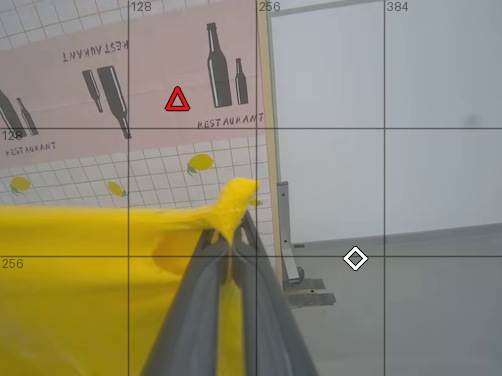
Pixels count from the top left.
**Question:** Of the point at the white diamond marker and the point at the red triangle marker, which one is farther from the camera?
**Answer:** the point at the white diamond marker

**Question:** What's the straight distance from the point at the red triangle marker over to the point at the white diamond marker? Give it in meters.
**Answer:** 0.930 m

